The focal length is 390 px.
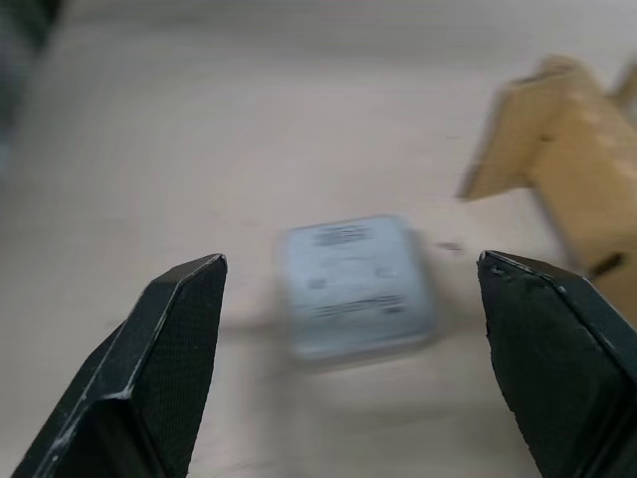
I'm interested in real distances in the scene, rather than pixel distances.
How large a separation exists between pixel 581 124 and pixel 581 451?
99mm

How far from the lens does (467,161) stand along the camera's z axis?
0.495 feet

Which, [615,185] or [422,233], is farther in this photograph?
[422,233]

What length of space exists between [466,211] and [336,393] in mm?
78

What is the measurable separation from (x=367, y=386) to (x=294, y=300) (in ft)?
0.107

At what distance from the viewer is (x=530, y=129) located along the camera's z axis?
129mm

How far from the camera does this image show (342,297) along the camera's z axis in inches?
4.28

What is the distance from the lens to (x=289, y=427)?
0.106 meters

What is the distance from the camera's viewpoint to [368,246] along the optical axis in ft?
0.382

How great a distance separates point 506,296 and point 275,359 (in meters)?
0.066

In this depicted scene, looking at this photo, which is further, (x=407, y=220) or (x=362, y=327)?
(x=407, y=220)

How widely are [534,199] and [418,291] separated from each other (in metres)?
0.068

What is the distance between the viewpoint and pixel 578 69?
121 mm

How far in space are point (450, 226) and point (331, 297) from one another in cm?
5.6

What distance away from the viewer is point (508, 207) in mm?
141

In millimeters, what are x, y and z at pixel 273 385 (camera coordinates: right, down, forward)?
(-12, 42, 112)

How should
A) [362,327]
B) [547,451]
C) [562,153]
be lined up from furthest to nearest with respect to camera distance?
[562,153] > [362,327] > [547,451]

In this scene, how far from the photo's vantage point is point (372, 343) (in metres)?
0.103

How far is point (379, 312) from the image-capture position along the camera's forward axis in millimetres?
105

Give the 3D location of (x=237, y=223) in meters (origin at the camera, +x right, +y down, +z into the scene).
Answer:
(-0.027, -0.005, 0.139)

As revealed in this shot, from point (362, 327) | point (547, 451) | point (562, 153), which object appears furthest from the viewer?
point (562, 153)

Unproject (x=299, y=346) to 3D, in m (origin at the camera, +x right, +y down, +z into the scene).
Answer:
(-0.004, 0.028, 0.104)

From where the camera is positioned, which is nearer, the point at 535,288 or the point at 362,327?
the point at 535,288
